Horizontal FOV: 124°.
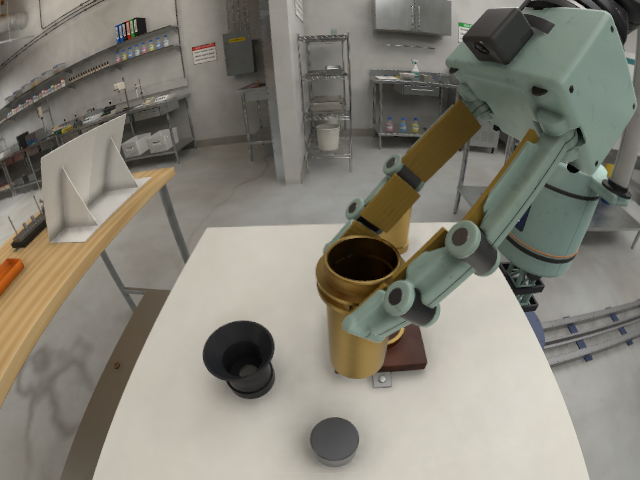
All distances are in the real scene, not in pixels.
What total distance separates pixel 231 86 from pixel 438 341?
4334 mm

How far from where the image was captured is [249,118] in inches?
158.28

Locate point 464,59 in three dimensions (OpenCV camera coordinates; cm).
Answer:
(10.3, -12.8, 16.6)

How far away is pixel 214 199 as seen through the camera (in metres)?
2.690

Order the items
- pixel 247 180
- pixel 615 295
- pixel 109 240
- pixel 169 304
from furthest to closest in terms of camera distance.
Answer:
pixel 247 180, pixel 615 295, pixel 109 240, pixel 169 304

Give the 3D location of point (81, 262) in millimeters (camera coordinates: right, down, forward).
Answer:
(-602, 57, 577)

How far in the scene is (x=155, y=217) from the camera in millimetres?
2492

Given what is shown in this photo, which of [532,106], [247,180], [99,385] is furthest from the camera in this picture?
[247,180]

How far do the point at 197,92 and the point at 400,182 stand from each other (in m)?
4.546

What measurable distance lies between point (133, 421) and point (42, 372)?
68.06 inches

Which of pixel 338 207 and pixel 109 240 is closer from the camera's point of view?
pixel 109 240

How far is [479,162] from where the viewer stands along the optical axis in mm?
3240

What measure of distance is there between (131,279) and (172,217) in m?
1.048

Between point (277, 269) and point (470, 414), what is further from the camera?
point (277, 269)

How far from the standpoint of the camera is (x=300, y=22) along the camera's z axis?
9.149 feet

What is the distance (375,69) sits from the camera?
3.515 m

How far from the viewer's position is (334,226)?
637mm

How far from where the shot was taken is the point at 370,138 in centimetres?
403.0

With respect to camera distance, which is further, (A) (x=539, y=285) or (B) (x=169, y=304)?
(A) (x=539, y=285)

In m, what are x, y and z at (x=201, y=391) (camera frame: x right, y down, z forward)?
(-0.156, 0.199, 0.333)

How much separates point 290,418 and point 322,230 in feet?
1.303

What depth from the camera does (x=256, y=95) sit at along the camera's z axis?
3115 mm

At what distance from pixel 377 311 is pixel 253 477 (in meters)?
0.249
